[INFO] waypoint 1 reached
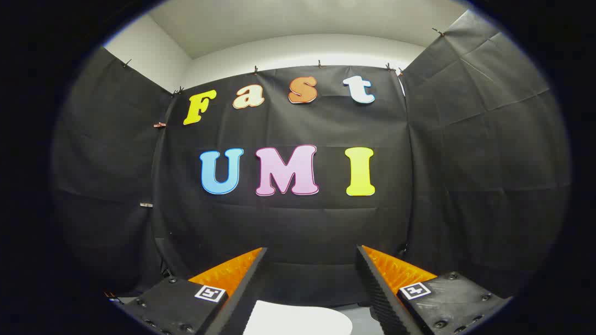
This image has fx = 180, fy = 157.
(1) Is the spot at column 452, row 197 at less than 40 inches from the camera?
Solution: yes
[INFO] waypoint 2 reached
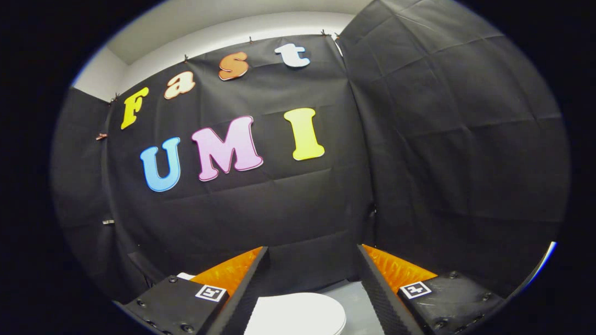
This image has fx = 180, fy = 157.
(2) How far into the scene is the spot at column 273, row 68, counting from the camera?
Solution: about 36.9 inches
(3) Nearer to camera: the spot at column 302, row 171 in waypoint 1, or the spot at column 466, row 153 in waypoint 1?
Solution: the spot at column 466, row 153 in waypoint 1
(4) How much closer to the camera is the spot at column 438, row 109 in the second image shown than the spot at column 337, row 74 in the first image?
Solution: 25.6 inches
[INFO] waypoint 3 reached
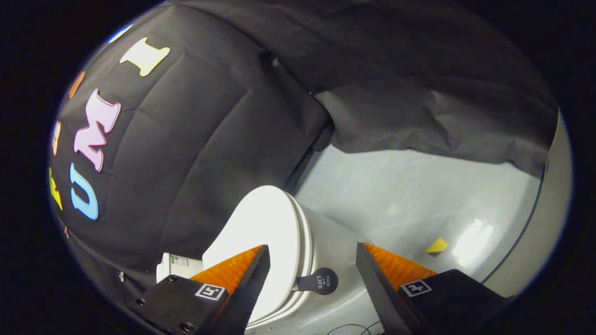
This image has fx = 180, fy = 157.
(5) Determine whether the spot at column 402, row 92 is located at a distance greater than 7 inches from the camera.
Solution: yes
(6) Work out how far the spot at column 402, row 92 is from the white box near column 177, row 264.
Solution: about 36.3 inches
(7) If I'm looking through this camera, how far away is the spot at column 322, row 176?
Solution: about 28.9 inches
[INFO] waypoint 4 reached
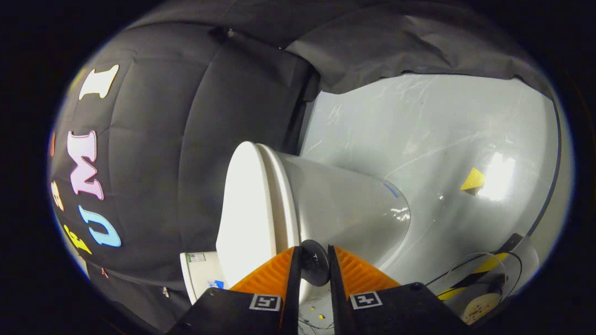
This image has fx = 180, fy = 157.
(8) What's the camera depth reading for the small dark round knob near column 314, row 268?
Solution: about 4.6 inches
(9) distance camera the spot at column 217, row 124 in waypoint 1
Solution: about 44.2 inches
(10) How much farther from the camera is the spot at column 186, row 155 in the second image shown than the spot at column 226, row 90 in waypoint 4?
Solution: 10.6 inches
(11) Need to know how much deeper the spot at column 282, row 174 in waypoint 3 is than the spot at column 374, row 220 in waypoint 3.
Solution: about 15.0 inches
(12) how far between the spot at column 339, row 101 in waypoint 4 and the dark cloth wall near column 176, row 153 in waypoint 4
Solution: about 23.8 inches
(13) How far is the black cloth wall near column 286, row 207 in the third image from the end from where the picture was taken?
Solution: about 31.9 inches
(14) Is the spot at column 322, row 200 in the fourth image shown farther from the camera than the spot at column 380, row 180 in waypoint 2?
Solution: no
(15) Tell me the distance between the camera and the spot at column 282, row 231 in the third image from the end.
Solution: about 31.5 inches
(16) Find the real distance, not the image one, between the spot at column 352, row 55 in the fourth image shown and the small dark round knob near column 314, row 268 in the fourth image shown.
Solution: about 25.3 inches
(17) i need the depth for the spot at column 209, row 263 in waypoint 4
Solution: about 16.3 inches
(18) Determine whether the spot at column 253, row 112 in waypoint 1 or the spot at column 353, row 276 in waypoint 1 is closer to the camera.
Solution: the spot at column 353, row 276 in waypoint 1
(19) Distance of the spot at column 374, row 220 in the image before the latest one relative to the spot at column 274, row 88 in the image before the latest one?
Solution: about 25.5 inches
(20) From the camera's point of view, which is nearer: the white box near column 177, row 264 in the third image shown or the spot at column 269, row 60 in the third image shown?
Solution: the white box near column 177, row 264 in the third image shown
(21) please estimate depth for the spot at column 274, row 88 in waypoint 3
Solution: about 25.8 inches
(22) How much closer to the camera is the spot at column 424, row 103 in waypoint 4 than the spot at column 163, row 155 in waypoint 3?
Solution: 9.9 inches
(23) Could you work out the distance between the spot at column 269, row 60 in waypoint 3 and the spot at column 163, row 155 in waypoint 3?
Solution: about 23.1 inches
